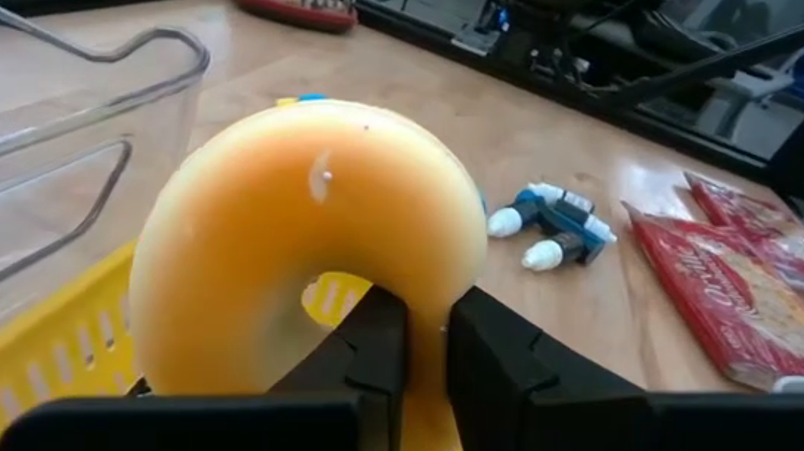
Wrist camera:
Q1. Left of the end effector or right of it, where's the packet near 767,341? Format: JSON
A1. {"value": "right"}

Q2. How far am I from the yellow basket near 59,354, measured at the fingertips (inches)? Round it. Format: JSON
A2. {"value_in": 4}

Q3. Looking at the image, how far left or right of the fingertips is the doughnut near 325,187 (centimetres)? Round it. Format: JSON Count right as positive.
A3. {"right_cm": -2}

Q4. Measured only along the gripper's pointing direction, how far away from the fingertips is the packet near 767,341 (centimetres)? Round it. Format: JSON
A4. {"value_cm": 13}

